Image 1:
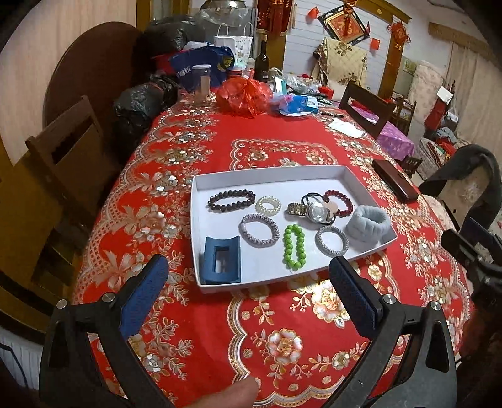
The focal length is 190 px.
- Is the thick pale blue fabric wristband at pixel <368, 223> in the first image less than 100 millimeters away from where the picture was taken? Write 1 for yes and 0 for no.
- 0
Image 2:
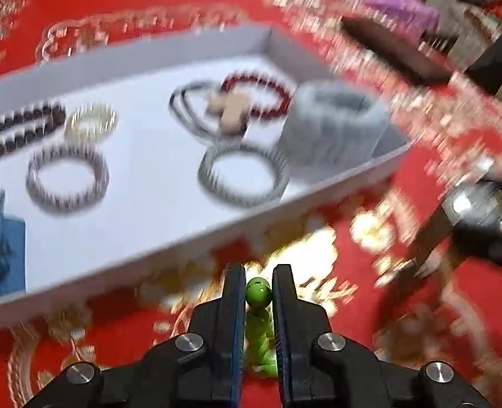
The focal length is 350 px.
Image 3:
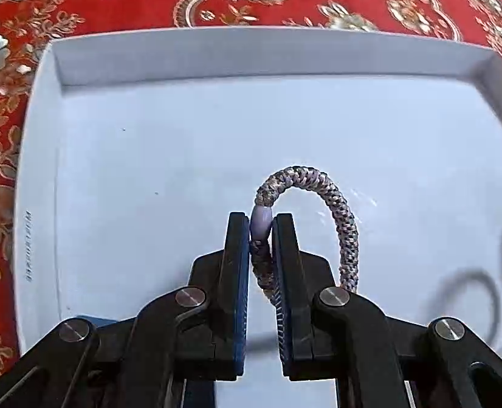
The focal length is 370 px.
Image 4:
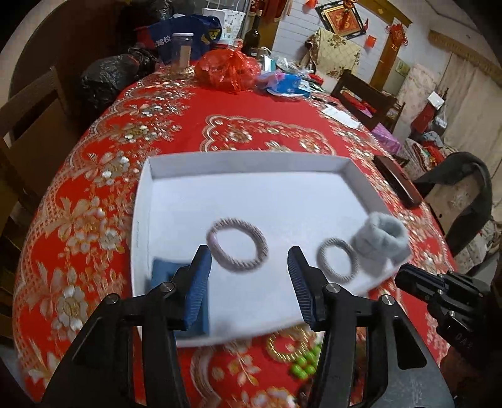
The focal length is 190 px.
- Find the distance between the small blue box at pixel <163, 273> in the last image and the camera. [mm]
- Around 143 millimeters
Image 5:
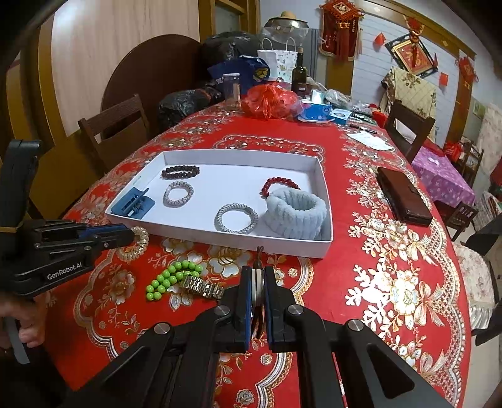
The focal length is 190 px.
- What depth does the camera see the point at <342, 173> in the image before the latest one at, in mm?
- Around 332 millimeters
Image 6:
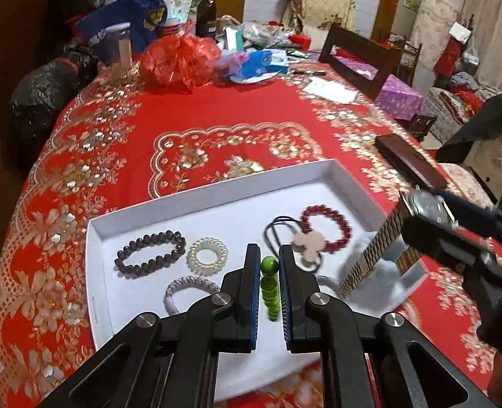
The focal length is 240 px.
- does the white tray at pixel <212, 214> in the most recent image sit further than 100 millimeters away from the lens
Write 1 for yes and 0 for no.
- 1
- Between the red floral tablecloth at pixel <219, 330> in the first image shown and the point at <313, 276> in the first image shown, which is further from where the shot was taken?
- The point at <313, 276> in the first image shown
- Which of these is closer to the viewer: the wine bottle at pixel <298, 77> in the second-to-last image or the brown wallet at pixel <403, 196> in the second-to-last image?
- The brown wallet
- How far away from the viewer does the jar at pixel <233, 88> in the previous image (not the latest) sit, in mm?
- Around 689 millimeters
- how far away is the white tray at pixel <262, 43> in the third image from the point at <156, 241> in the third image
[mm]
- Around 123 millimeters
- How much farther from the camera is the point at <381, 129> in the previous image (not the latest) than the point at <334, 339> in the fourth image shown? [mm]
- 613 millimeters
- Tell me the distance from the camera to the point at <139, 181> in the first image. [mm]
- Around 379 millimeters
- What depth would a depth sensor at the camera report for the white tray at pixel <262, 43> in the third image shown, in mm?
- Around 199 millimeters
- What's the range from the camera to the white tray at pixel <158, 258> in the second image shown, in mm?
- Around 175 millimeters
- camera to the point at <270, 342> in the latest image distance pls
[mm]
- Around 201 millimeters
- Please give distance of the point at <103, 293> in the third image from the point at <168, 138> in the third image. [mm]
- Around 83 millimeters
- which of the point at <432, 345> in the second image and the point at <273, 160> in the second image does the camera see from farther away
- The point at <273, 160> in the second image
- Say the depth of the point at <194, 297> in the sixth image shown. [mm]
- Around 224 millimeters
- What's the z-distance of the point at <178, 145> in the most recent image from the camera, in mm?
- Around 385 millimeters
